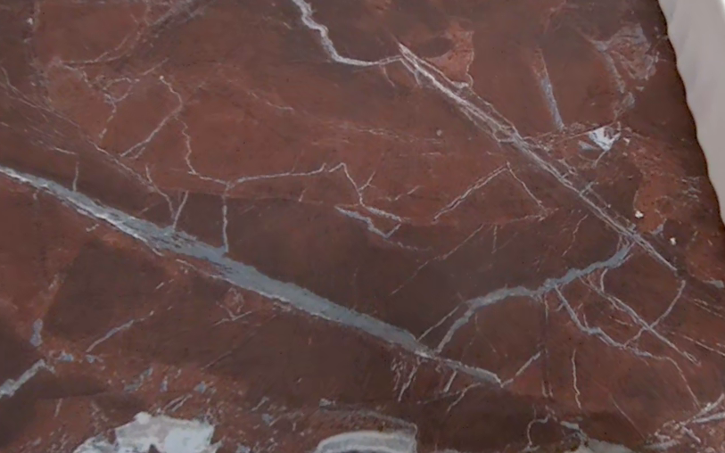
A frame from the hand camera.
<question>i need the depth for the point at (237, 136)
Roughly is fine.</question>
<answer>Around 25 centimetres.</answer>
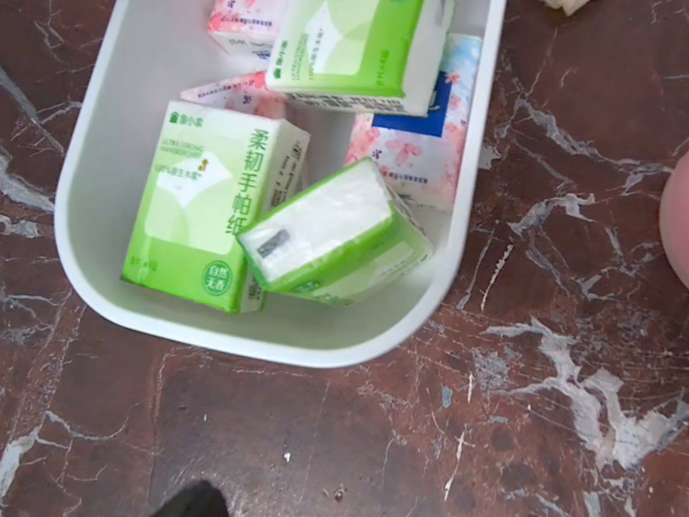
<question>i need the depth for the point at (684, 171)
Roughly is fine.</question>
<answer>Around 18 centimetres.</answer>
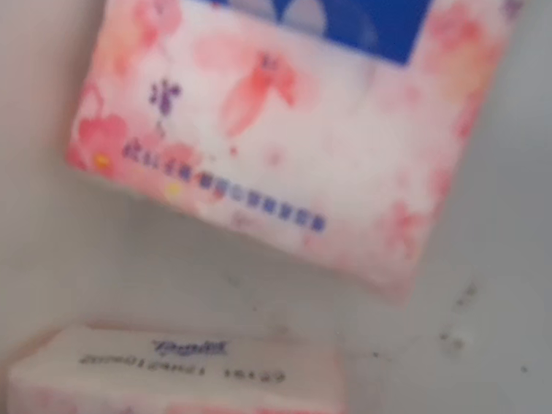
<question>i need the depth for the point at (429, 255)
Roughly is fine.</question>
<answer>Around 9 centimetres.</answer>
